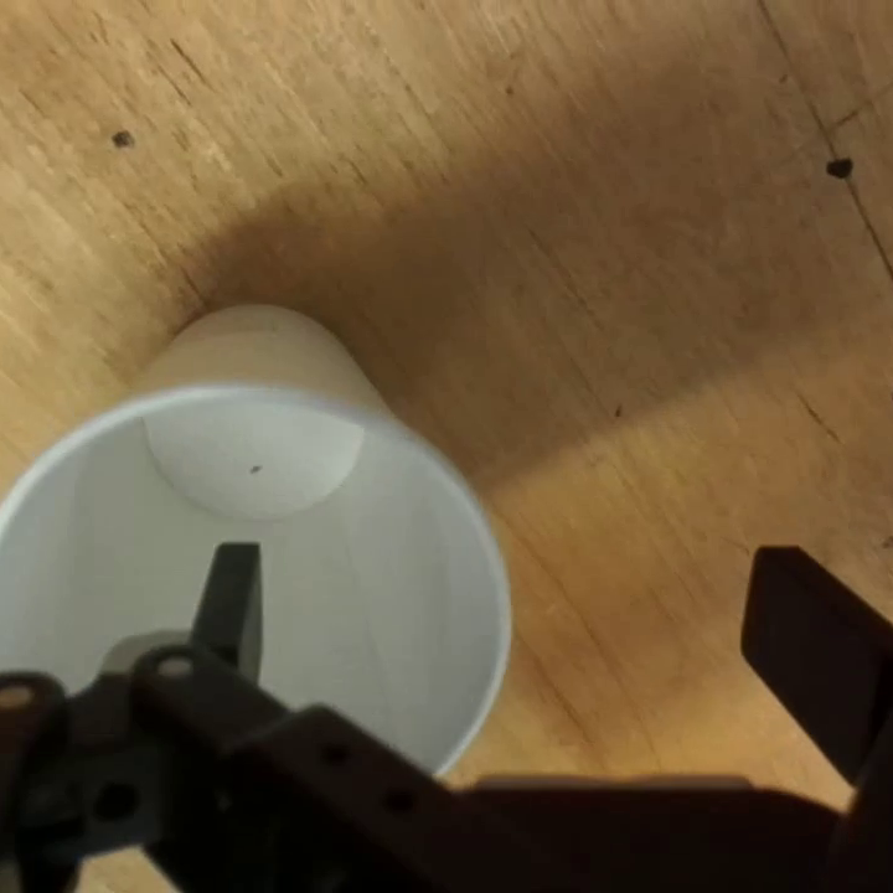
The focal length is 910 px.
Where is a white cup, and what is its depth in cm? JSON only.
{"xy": [295, 526], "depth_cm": 24.9}
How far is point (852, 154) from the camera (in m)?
0.23
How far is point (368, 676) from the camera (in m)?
0.19
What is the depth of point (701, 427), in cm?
25.6
